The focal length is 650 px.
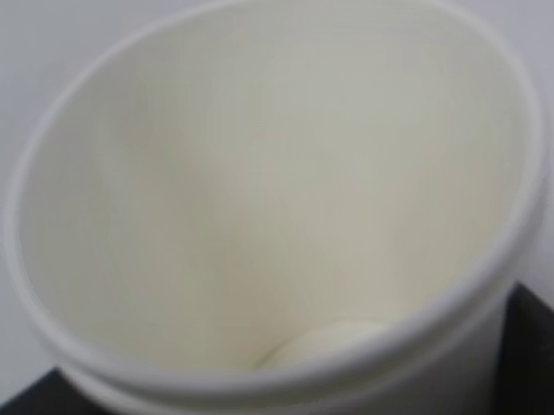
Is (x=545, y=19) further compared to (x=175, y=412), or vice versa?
(x=545, y=19)

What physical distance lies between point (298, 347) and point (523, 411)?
66mm

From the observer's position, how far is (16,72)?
12.71 inches

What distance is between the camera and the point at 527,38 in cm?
24.8

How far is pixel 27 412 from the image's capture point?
82 mm

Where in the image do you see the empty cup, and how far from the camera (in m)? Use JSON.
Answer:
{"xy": [281, 220], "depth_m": 0.134}

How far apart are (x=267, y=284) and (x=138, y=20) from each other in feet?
0.773

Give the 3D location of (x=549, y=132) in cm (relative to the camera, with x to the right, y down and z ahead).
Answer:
(8.8, -2.4, 20.5)

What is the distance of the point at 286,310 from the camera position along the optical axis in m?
0.150

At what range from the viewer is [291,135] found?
121mm

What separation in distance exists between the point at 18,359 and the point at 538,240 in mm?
145

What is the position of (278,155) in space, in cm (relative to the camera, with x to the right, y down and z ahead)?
(0.0, -1.0, 12.3)

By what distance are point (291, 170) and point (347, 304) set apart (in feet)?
0.136

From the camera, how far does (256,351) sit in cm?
15.1

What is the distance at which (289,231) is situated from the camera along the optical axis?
5.37 inches

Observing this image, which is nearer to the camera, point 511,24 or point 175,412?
point 175,412

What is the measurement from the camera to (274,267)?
0.464 feet
